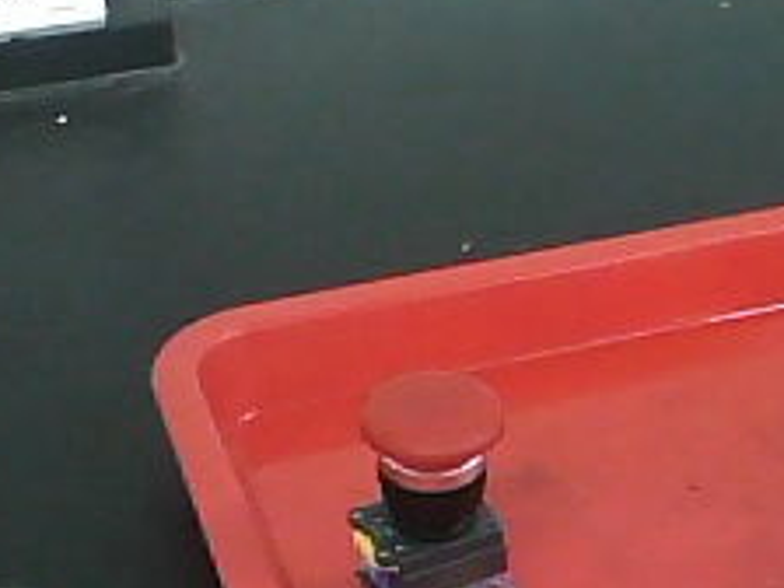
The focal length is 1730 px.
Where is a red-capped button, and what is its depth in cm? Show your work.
Location: (425, 421)
Endpoints: (362, 421), (502, 421)
Size in the image = 502 - 362 = 140 px
Physical size ≈ 3.7 cm
Depth = focal length * physical size / size in the image = 1730 * 3.7 / 140 = 45.7 cm
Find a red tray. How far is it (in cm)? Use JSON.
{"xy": [768, 404], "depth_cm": 59.4}
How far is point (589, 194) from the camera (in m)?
0.734
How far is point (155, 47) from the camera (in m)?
0.837
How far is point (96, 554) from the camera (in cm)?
52.7
